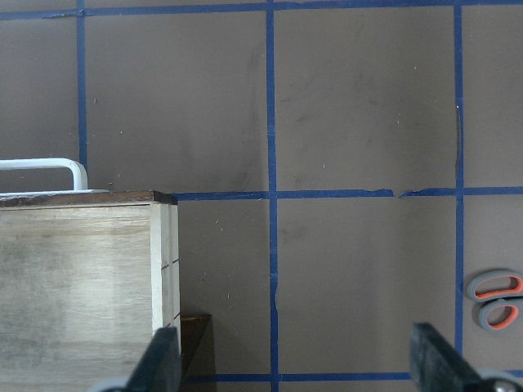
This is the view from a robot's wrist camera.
**Question:** Report fingertip-to-handle at [489, 277] range.
**Answer:** 43.0 centimeters

